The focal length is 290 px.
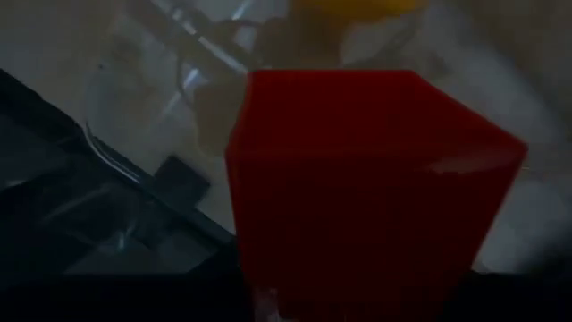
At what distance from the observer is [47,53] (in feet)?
0.431

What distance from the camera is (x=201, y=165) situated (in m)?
0.148

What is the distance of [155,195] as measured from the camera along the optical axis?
0.155 m

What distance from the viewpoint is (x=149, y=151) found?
147mm

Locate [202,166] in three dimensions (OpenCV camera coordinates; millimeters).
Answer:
(-44, 2, 148)

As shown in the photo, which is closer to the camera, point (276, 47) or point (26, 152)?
point (276, 47)

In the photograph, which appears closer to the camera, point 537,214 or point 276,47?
point 276,47

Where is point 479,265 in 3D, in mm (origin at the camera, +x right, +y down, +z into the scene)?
(106, 57, 160)

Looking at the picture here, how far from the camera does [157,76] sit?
13.2 centimetres

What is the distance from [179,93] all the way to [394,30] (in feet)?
0.320

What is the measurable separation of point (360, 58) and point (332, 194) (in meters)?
0.106

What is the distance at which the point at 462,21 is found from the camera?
0.114 m

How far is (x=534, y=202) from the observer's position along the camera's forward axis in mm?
143

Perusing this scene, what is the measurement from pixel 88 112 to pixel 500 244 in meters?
0.223

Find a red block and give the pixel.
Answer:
[366, 187]

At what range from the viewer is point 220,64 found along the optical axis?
0.128 m

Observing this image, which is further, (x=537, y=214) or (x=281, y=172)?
(x=537, y=214)

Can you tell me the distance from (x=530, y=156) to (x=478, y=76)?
1.87 inches
